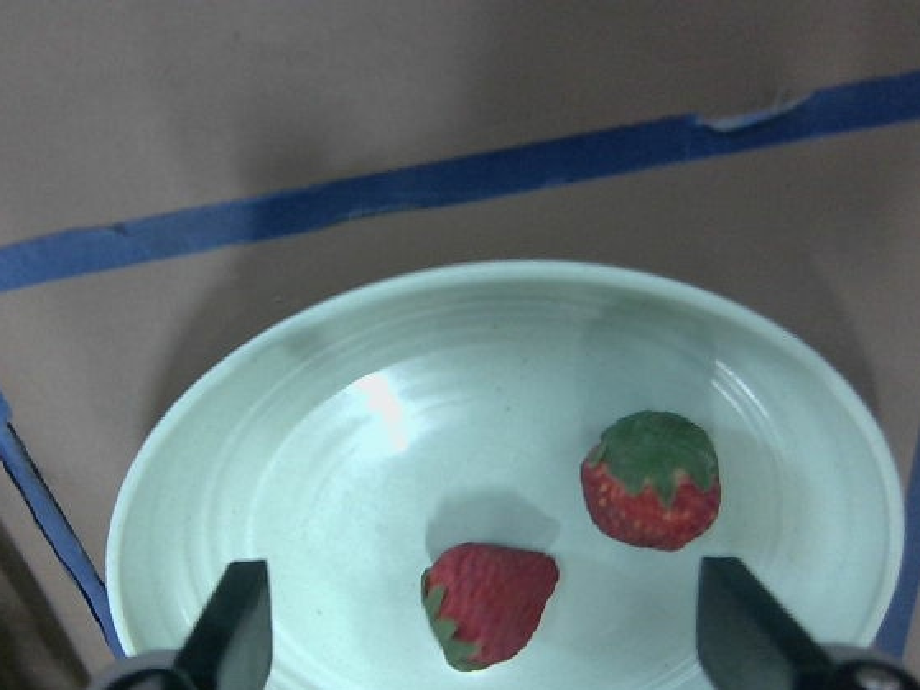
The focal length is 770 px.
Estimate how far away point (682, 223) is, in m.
0.166
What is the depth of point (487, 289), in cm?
15.6
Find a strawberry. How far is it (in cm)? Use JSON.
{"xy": [486, 592], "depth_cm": 19.9}
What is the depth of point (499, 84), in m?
0.150
